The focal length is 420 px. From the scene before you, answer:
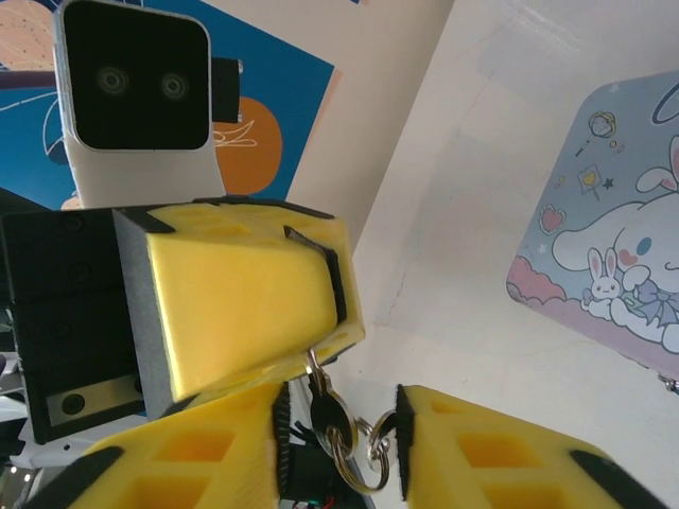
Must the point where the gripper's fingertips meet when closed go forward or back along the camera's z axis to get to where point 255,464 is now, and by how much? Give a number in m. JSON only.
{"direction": "back", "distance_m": 0.032}

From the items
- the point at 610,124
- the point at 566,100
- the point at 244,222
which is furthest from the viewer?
the point at 566,100

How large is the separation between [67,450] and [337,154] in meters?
0.571

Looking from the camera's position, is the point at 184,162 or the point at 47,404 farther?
the point at 184,162

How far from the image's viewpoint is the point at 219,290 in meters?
0.079

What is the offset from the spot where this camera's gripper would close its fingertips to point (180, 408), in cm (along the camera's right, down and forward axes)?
(-3.4, -0.1, -0.7)

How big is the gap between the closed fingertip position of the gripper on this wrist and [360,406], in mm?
459

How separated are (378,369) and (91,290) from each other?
428 mm

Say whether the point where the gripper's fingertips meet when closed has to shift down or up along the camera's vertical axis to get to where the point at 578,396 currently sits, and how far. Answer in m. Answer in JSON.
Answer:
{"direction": "down", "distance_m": 0.057}

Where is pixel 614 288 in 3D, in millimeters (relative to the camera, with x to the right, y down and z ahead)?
(124, 15, 185)

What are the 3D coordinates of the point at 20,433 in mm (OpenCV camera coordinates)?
(-298, 168, 388)

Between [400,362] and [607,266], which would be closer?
[607,266]

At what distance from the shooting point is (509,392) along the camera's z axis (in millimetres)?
315

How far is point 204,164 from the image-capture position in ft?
0.501

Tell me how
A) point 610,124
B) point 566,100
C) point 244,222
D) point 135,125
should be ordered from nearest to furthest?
point 244,222, point 135,125, point 610,124, point 566,100

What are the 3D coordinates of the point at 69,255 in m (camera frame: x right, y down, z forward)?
(-0.077, 0.000, 0.118)

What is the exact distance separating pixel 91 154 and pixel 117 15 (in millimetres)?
43

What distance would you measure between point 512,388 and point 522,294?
0.116 m

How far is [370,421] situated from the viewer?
1.601 ft

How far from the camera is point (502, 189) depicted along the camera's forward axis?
399 millimetres

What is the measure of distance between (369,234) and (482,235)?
11.12 inches

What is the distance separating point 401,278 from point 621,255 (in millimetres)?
346

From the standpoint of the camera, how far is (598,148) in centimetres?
21.6

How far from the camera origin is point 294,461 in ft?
1.591

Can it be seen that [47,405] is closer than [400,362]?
Yes

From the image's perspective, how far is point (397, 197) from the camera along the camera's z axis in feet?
2.043

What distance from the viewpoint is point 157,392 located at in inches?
3.78
